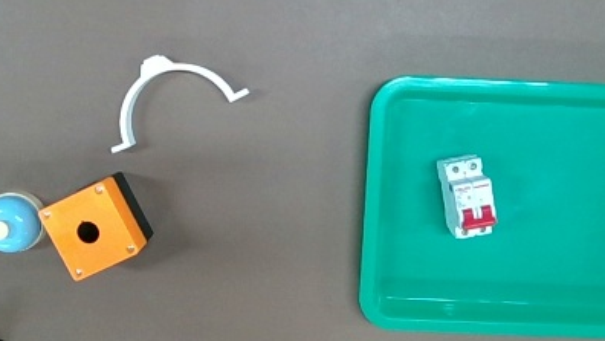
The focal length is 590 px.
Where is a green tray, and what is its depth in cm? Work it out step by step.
Position in the image: (417, 300)
Opposite edges: (526, 335), (537, 83)
Apparent span = sqrt((537 - 526)^2 + (335 - 83)^2) = 252 px
Actual span ≈ 26.2 cm
Depth = focal length * actual span / apparent span = 590 * 26.2 / 252 = 61.3 cm
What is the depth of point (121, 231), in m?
0.565
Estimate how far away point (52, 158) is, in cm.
61.9
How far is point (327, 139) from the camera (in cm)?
61.4
